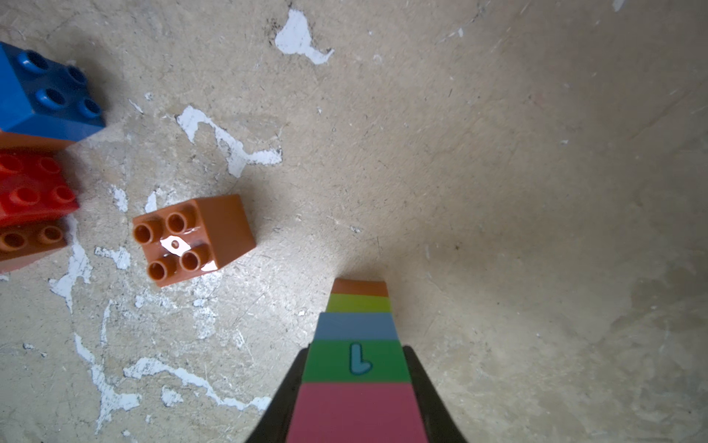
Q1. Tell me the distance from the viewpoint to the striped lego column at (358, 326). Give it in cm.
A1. 9.8

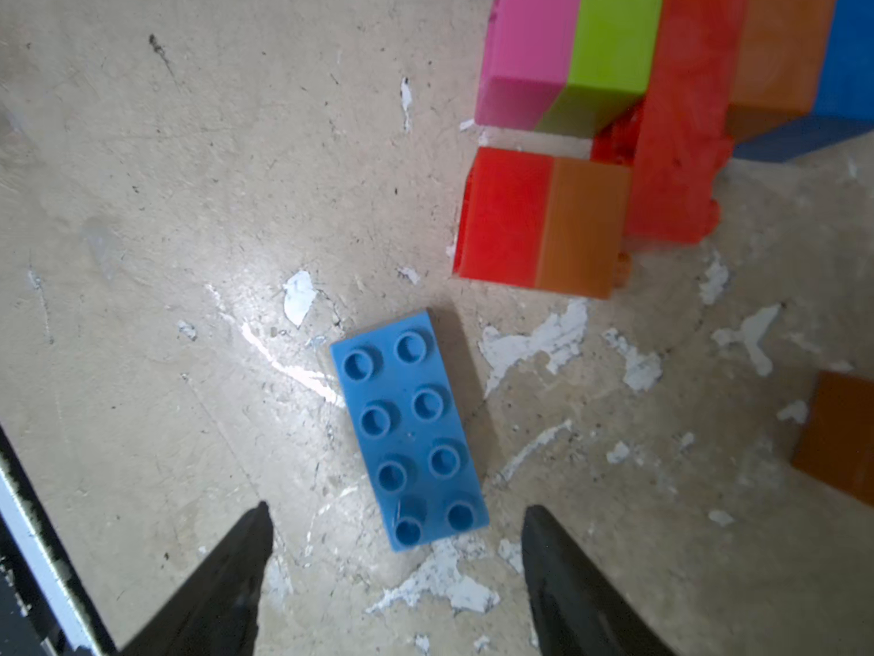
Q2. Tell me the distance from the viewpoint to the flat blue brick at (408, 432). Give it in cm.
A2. 11.7

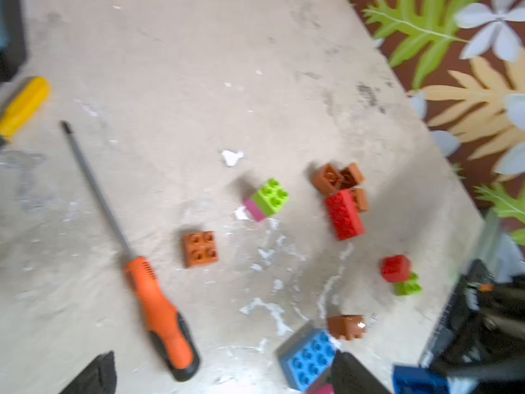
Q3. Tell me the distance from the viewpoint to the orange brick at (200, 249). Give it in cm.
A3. 28.3

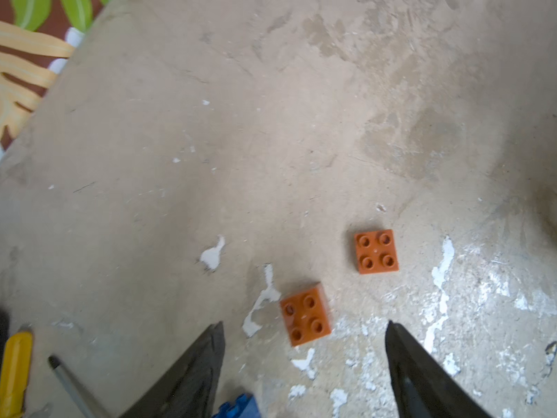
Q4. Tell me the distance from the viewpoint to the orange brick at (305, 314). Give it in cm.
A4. 17.2

